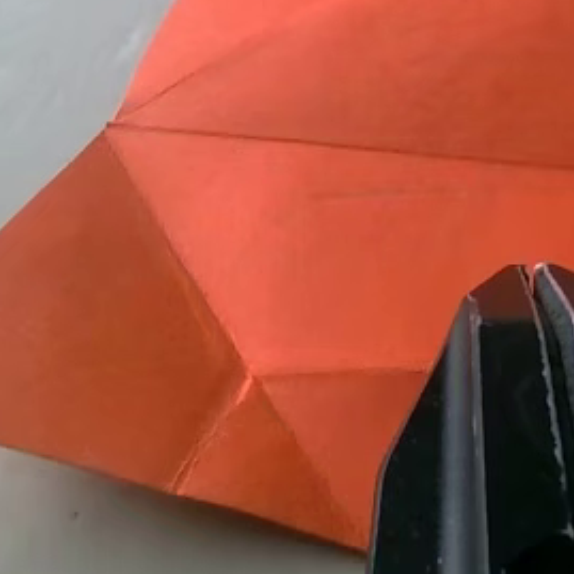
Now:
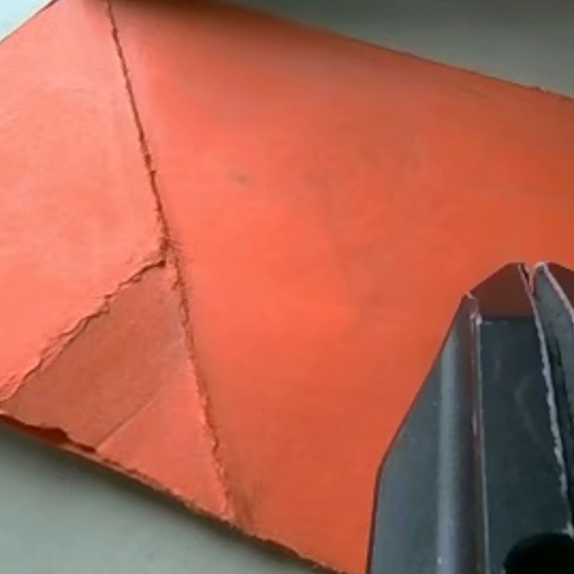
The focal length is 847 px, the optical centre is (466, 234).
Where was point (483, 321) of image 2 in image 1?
on the gripper
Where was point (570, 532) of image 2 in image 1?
on the gripper
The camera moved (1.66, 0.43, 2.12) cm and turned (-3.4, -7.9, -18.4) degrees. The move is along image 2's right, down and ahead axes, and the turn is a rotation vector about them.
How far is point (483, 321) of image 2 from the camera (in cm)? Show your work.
Same point in image 1: it moves with the camera, so can't triangulate
Depth ≈ 7.7 cm
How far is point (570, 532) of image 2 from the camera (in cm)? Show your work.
Same point in image 1: it moves with the camera, so can't triangulate
Depth ≈ 5.8 cm
